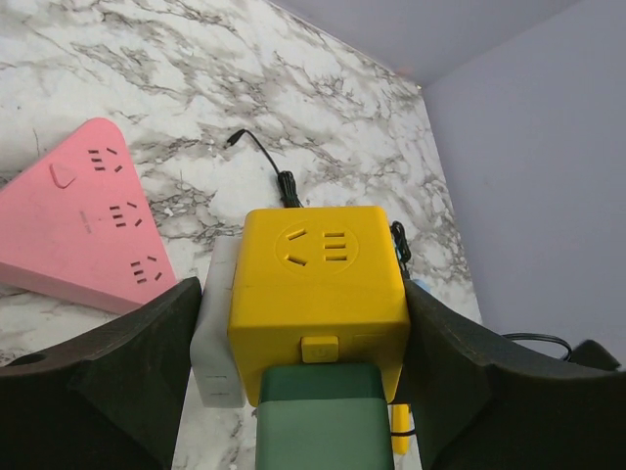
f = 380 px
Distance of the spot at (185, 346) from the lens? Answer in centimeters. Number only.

12.6

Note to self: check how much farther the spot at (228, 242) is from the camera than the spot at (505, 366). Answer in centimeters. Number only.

9.4

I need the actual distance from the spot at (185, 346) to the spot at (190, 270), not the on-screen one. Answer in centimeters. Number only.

21.9

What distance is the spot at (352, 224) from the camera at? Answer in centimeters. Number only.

15.0

